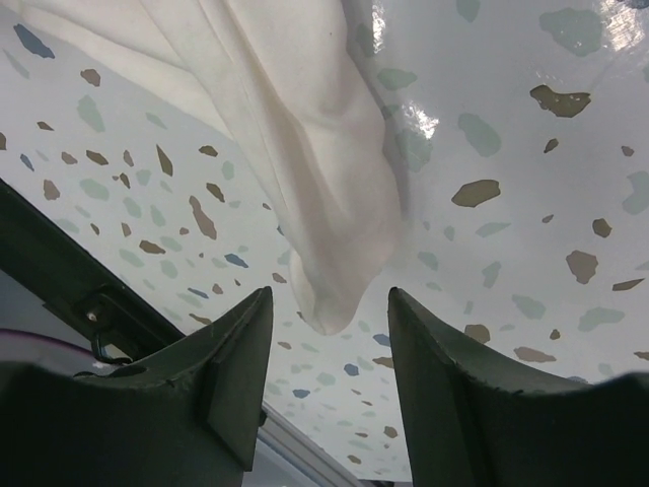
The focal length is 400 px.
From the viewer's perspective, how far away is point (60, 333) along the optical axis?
15.72 inches

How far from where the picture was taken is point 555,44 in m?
0.129

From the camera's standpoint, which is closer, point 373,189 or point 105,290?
point 373,189

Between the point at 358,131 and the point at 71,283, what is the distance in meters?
0.300

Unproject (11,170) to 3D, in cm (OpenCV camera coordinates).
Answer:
(-21.2, -5.2, 26.0)

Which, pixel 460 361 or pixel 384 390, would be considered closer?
pixel 460 361

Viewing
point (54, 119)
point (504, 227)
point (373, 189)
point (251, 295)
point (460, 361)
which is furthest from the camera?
point (54, 119)

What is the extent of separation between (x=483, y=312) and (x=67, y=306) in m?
0.341

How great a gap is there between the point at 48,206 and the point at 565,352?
1.128 ft

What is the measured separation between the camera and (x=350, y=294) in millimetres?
177

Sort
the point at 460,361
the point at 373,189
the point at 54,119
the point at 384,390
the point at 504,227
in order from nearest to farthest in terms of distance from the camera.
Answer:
the point at 460,361
the point at 373,189
the point at 504,227
the point at 54,119
the point at 384,390

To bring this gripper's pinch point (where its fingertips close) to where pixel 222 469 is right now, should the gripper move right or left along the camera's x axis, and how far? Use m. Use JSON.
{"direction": "left", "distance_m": 0.022}

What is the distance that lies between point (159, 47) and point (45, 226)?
0.207 metres

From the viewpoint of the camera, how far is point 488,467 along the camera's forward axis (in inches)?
2.41

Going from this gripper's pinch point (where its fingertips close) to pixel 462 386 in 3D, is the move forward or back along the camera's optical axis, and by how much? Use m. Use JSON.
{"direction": "back", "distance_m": 0.082}

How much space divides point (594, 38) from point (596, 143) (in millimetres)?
37

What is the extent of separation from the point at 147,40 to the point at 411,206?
5.06 inches

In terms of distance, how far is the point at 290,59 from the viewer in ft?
0.416

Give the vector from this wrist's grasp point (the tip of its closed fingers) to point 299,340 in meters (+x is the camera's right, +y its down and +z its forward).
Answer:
(-0.023, 0.049, 0.144)

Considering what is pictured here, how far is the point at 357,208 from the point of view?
159mm

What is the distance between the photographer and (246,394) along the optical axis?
0.343 ft

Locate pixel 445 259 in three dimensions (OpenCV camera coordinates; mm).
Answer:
(57, 5, 202)

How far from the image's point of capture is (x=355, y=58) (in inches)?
5.93

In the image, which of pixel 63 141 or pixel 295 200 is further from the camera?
pixel 63 141

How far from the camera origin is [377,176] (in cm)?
15.8

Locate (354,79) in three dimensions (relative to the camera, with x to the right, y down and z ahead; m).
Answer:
(0.008, -0.060, 0.140)

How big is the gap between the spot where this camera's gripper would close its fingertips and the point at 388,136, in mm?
73
